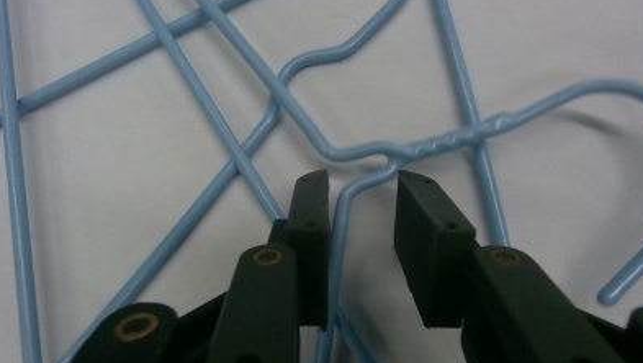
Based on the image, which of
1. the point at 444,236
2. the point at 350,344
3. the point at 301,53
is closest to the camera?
the point at 444,236

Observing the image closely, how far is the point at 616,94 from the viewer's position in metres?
0.12

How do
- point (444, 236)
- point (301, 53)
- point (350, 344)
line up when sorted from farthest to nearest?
1. point (301, 53)
2. point (350, 344)
3. point (444, 236)

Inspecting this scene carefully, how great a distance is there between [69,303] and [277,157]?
0.08 metres

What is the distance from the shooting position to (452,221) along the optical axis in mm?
72

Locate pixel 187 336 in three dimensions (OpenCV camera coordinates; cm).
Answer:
(-2.3, 2.6, 6.0)

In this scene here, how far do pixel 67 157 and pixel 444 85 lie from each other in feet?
0.44

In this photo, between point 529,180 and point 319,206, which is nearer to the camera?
point 319,206

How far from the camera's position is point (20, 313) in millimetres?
115

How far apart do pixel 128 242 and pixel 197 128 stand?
0.04 m

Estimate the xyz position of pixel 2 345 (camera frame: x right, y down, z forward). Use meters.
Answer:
(-0.101, 0.052, 0.114)

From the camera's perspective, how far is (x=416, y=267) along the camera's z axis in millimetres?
80

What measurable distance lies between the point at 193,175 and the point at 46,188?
0.05m

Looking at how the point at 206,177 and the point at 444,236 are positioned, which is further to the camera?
the point at 206,177

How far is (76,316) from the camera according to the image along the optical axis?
4.51 inches

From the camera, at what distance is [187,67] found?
12.8 cm

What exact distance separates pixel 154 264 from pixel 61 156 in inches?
2.10

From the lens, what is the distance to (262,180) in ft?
0.39

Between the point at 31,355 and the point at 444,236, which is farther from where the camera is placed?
the point at 31,355

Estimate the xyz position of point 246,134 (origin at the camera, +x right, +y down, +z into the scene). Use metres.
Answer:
(-0.026, -0.016, 0.123)

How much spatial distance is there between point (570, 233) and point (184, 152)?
12.8 cm

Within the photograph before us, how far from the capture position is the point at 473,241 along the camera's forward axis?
0.07 meters

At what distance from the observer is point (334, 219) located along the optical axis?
113 millimetres
